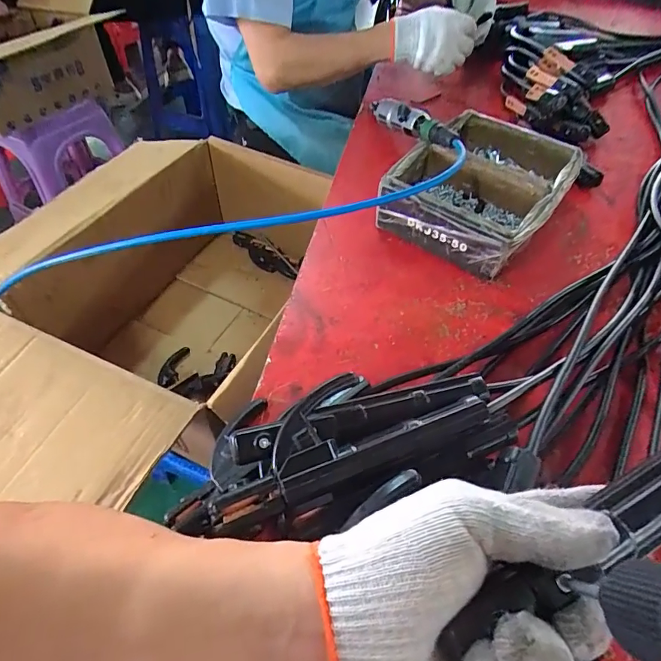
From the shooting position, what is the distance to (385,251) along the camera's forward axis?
22.74 inches

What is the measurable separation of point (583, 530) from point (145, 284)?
80.4 centimetres

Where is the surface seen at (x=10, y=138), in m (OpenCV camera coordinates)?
(-0.866, -0.521, 1.236)

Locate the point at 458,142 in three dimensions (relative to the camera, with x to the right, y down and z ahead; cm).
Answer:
(16.0, -23.6, 57.1)

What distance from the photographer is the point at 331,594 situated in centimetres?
19.4

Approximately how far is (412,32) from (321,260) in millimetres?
510

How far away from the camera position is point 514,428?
0.38 metres

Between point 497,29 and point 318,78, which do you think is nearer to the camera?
point 318,78

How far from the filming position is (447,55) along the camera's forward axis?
2.556ft

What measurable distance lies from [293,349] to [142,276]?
47.8 cm

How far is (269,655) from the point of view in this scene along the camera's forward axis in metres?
0.20

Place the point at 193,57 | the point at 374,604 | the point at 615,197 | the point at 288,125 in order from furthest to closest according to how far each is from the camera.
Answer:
the point at 193,57
the point at 288,125
the point at 615,197
the point at 374,604

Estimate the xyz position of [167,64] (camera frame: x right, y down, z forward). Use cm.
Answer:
(-68.2, -111.2, 190.7)

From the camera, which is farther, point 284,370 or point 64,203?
point 64,203

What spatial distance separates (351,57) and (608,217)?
0.49 m

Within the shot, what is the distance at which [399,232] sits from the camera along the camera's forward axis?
0.58m

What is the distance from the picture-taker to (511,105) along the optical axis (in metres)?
0.77

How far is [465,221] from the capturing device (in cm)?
51.2

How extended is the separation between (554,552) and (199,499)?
0.25 metres

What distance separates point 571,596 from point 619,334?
334 millimetres

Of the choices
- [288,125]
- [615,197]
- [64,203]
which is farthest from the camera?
[288,125]

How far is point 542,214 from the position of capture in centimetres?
52.8
